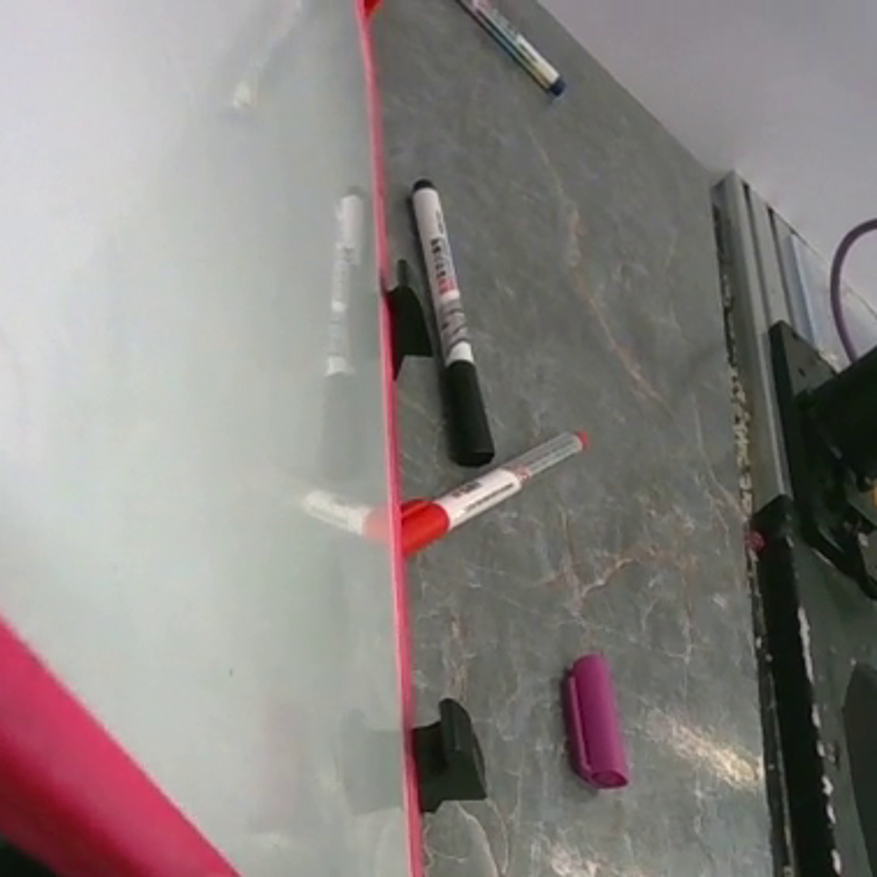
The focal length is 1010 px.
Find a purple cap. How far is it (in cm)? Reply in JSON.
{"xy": [588, 685], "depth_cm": 31.3}
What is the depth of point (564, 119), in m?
0.582
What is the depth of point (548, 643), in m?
0.322
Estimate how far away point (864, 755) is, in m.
0.138
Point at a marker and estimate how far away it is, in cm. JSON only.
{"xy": [472, 441], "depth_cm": 33.7}
